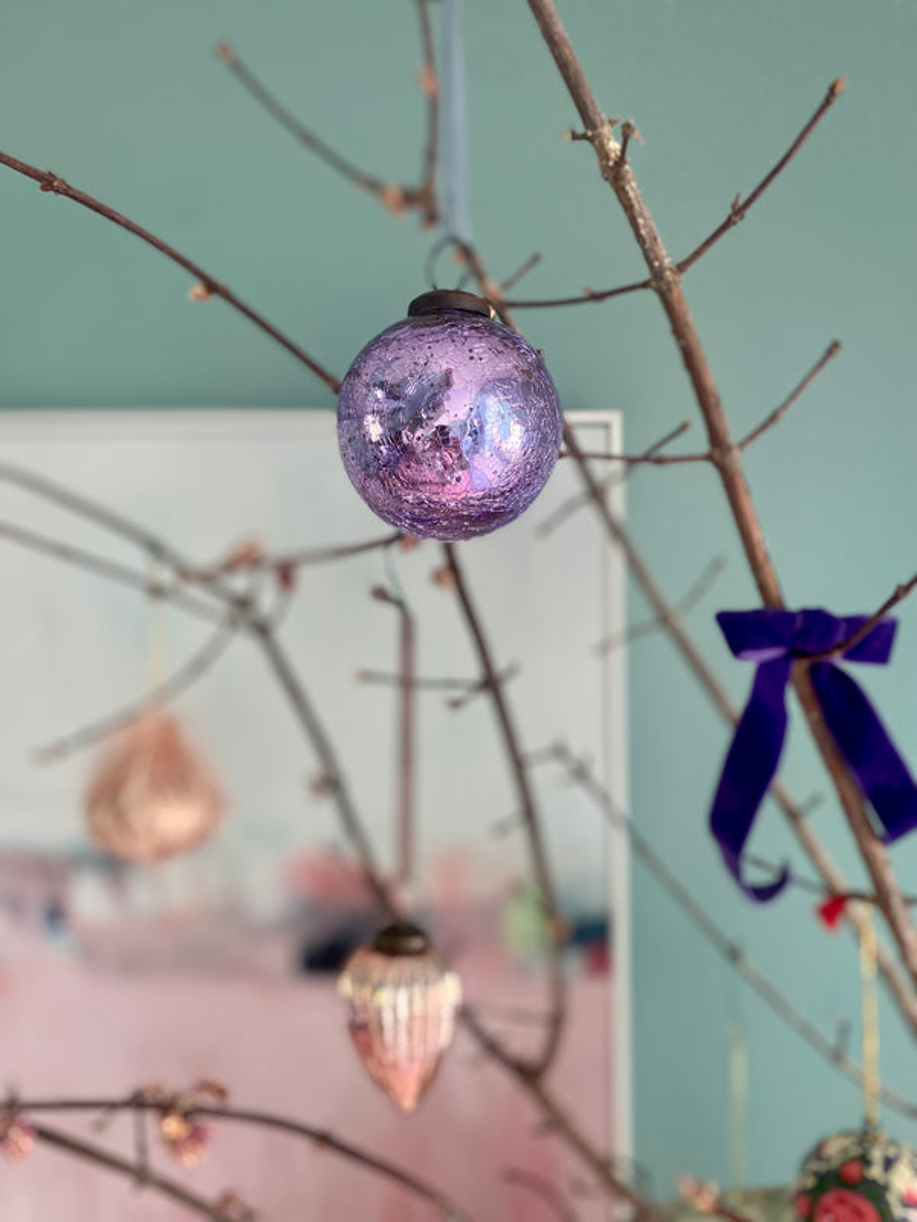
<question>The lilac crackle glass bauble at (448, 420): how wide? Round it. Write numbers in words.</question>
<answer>three inches</answer>
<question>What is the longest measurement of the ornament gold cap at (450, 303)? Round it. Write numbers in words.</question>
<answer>one inch</answer>
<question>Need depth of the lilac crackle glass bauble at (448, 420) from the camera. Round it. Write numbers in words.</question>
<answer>nineteen inches</answer>
